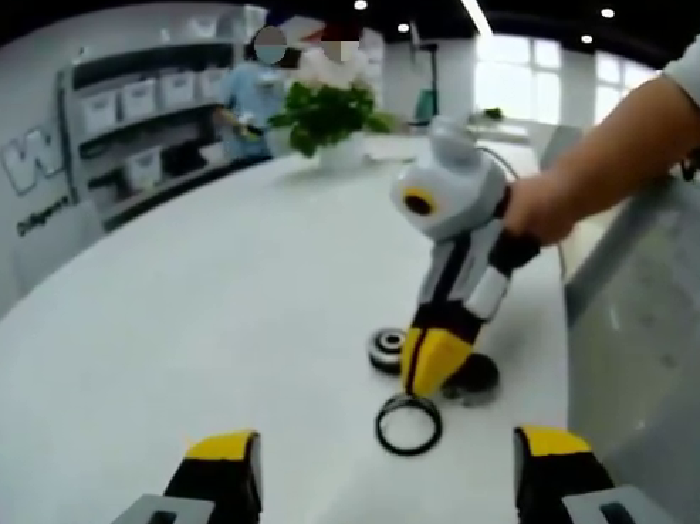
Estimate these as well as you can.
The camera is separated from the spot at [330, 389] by 22 centimeters.
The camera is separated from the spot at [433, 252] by 26 centimeters.
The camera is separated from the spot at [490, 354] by 23 centimeters.
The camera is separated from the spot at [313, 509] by 14 centimeters.
